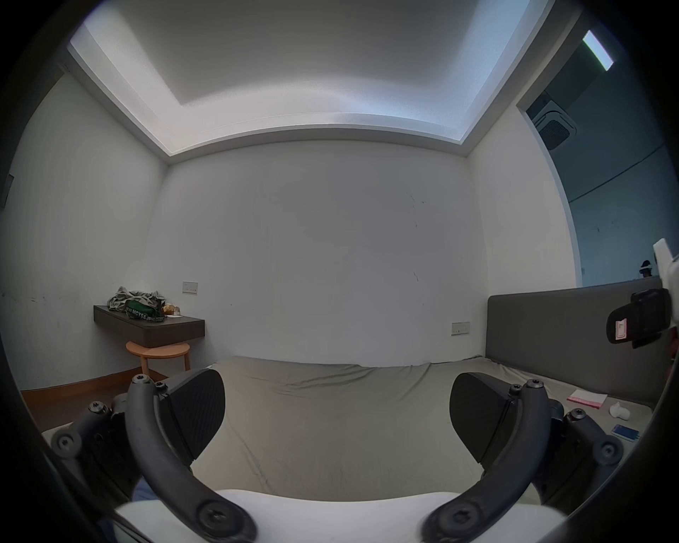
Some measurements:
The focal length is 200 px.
The surface at (397, 170) lies at roughly 1.51 m from the camera.
In the real scene, the surface at (328, 372) and the surface at (481, 321) are separated by 1.24 m, point to point.
Along the camera's viewing axis, the surface at (347, 186) is 1.48 m out.
With the surface at (328, 372) set to zero depth, the surface at (183, 187) sits at 0.32 m.
The distance from the camera to the surface at (481, 321) is 1.34 m.
